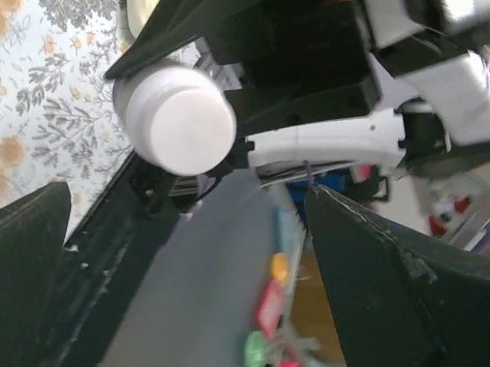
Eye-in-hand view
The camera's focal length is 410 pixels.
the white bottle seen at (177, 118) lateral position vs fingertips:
0.005 m left
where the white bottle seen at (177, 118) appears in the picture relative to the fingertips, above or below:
above
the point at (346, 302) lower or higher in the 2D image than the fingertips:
lower
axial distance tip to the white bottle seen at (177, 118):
0.036 m
